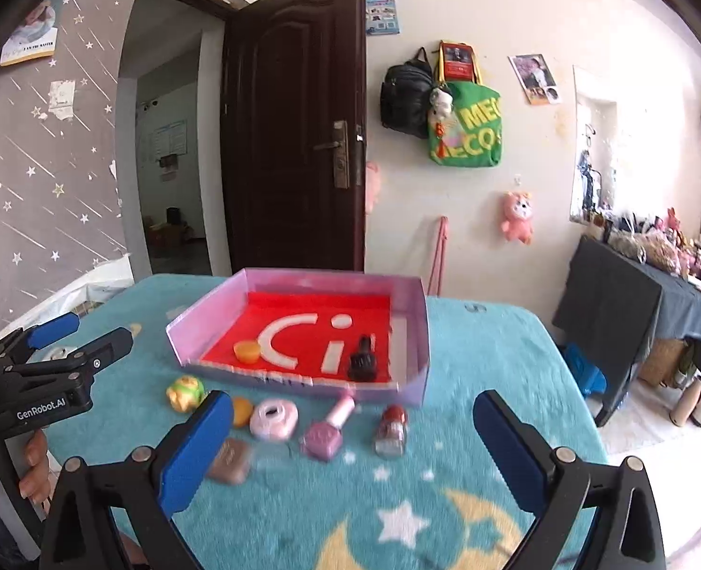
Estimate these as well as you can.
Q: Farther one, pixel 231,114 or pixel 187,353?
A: Pixel 231,114, I'd say.
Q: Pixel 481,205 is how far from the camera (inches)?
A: Maybe 49.1 inches.
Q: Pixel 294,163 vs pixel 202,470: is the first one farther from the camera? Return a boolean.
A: True
